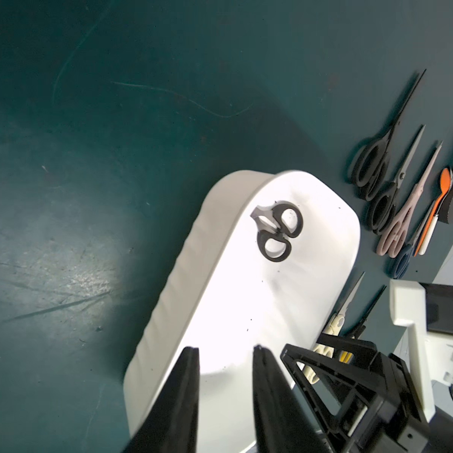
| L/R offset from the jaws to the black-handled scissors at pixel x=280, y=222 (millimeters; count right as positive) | 49 |
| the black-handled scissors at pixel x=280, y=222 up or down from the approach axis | down |
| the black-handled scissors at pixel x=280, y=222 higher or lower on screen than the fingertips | higher |
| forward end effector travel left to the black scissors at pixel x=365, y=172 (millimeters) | 248 |
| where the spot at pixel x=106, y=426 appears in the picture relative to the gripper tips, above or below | below |
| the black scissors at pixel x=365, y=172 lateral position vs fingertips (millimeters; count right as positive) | 174 |
